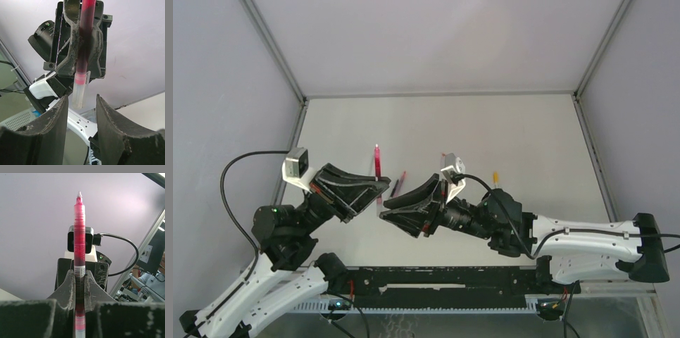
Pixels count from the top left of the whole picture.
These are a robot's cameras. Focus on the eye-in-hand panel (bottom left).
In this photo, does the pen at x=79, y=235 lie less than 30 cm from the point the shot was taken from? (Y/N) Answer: Y
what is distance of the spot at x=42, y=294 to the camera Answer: 89.6 cm
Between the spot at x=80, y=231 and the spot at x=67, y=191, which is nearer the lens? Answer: the spot at x=80, y=231
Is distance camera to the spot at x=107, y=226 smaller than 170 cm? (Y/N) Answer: Y
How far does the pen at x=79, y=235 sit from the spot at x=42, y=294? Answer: 85.0 cm
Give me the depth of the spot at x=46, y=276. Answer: 87.7 cm
